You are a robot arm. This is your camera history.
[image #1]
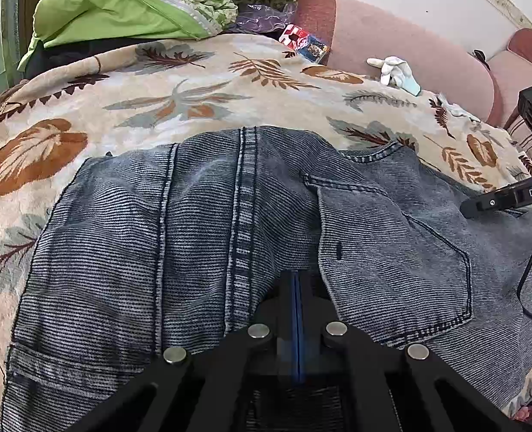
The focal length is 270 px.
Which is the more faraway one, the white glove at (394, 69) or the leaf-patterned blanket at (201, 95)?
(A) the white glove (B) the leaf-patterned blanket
(A) the white glove
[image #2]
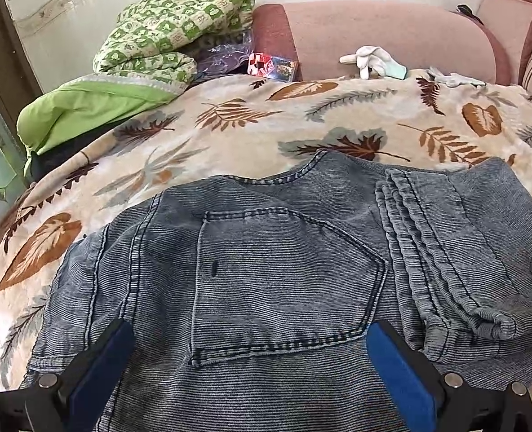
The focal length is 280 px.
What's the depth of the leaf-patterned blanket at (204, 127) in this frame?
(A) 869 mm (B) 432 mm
(B) 432 mm
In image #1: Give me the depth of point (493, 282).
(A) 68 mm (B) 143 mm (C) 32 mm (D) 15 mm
(B) 143 mm
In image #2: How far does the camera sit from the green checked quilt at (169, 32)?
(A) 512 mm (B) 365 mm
(A) 512 mm
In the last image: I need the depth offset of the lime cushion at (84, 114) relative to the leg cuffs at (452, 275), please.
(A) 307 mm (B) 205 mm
(A) 307 mm
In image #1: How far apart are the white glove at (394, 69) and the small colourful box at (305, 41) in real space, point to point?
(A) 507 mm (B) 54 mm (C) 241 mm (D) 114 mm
(C) 241 mm
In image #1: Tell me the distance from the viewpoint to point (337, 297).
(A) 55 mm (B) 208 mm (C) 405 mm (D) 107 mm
(D) 107 mm
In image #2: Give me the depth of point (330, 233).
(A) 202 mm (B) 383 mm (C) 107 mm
(A) 202 mm
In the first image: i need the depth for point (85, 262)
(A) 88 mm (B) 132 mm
(A) 88 mm
